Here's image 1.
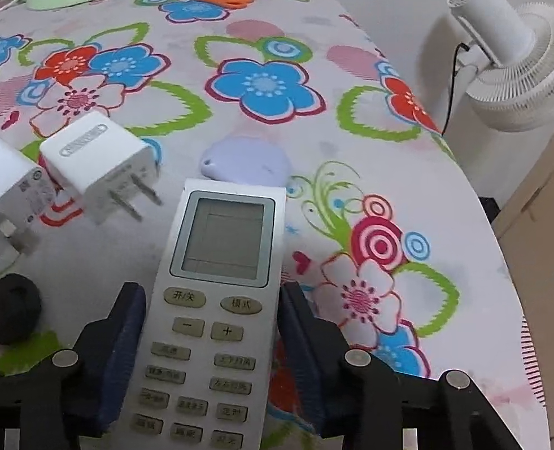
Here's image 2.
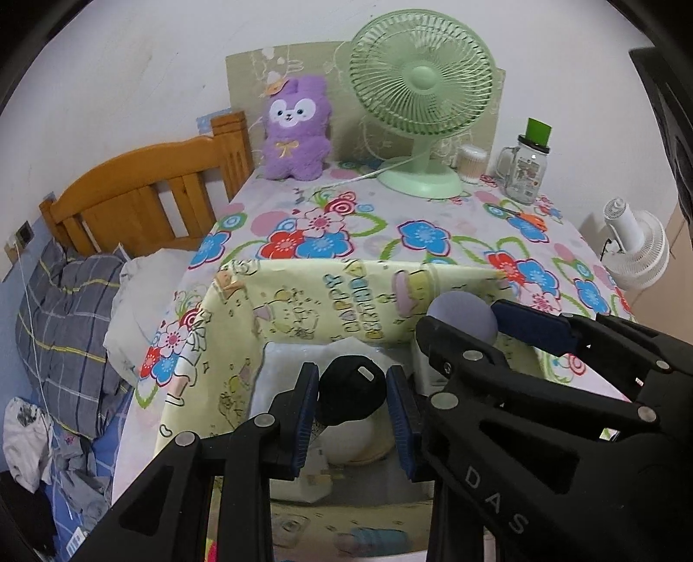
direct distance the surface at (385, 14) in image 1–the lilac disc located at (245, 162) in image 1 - 58.8 centimetres.
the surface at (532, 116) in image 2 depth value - 40.2 centimetres.
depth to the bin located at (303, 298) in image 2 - 18.0 centimetres.
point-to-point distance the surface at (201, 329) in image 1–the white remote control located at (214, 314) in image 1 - 0.7 centimetres.
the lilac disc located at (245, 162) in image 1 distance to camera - 17.0 centimetres.
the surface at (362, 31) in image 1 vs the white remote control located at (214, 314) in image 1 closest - The white remote control located at (214, 314) in image 1.
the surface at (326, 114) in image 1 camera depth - 21.6 centimetres.
